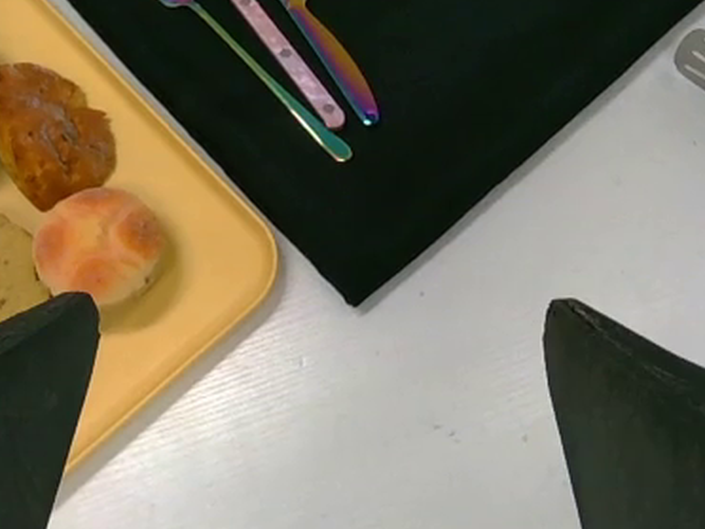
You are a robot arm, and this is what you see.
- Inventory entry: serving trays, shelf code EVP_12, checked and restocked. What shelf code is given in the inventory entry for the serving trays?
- EVP_12
- From the camera, how far is the spot at x=201, y=61? Use a full sentence.
- Measured from the camera, the spot at x=201, y=61 is 0.435 m away.
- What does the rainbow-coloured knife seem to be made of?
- Shiny metal
- Find the distance between the bread at x=101, y=245 and the camera. Use a full sentence.
- The bread at x=101, y=245 has a depth from the camera of 0.359 m.
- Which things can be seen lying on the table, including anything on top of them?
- Yellow tray, bread or pastries, black cloth, utensils
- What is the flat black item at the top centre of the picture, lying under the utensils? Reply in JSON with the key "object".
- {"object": "black cloth"}
- Let me know the depth of the yellow tray at x=209, y=266. Use a full sentence.
- From the look of it, the yellow tray at x=209, y=266 is 0.397 m from the camera.
